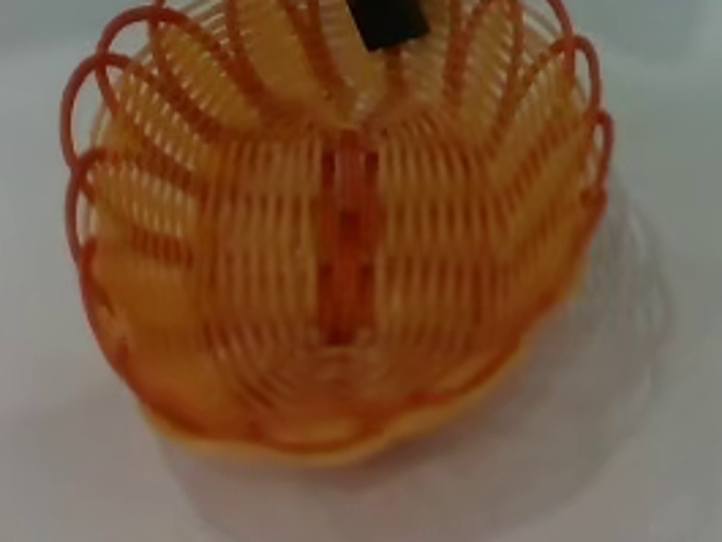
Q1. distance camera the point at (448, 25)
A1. The point at (448, 25) sits about 47.1 cm away.

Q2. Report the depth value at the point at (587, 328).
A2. That's 44.2 cm.

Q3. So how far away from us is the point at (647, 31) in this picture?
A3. It's roughly 55.2 cm from the lens.

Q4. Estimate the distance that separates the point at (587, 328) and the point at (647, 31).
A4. Around 15.1 cm, point to point.

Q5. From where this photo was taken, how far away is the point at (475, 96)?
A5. It's 46.7 cm away.

